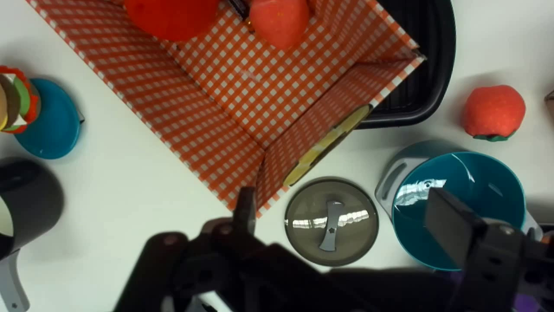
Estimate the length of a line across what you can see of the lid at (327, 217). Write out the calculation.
Actual size ~ 11.5 cm
Opposite edges: (299, 189), (364, 255)
Apparent size = sqrt((364 - 299)**2 + (255 - 189)**2) = 93 px
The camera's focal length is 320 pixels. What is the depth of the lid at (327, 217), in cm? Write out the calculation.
Depth = focal length * actual size / apparent size = 320 * 11.5 / 93 = 39.6 cm
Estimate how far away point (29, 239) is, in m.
0.379
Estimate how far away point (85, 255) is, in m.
0.439
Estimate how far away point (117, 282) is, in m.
0.443
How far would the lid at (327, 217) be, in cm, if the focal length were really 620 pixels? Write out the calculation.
Depth = focal length * actual size / apparent size = 620 * 11.5 / 93 = 76.7 cm
